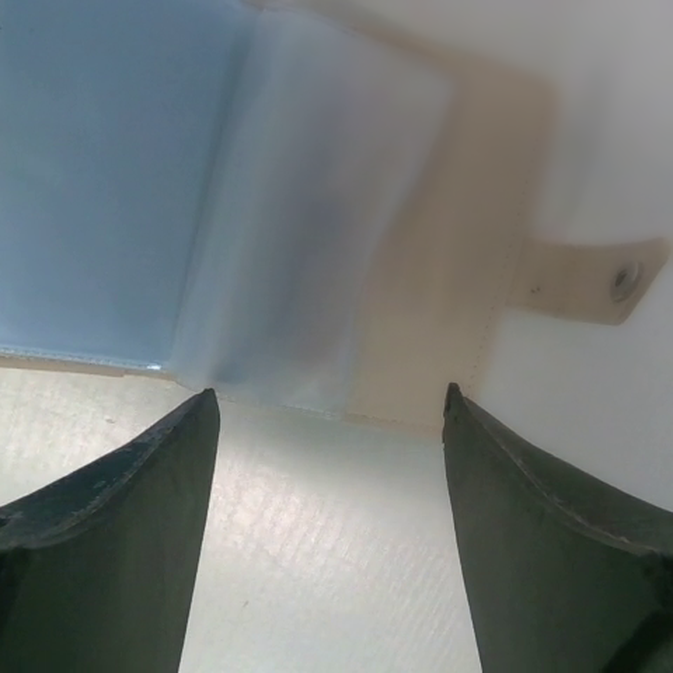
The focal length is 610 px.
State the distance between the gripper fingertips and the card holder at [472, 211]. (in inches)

2.8 in

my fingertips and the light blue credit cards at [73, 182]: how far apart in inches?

3.2 in

